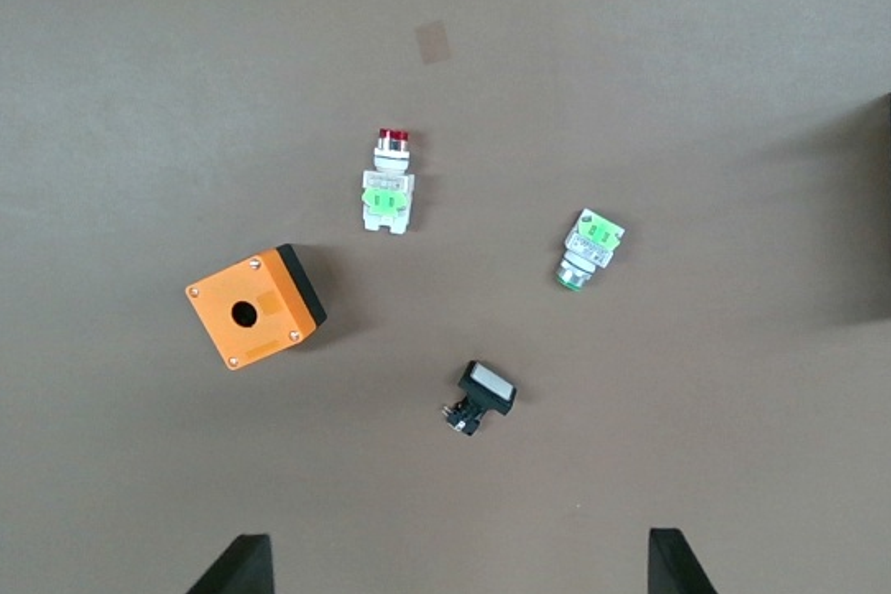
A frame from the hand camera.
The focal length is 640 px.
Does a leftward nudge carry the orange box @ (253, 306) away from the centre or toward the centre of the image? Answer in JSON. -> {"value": "away from the centre"}
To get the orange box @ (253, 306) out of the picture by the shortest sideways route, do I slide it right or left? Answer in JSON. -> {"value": "left"}
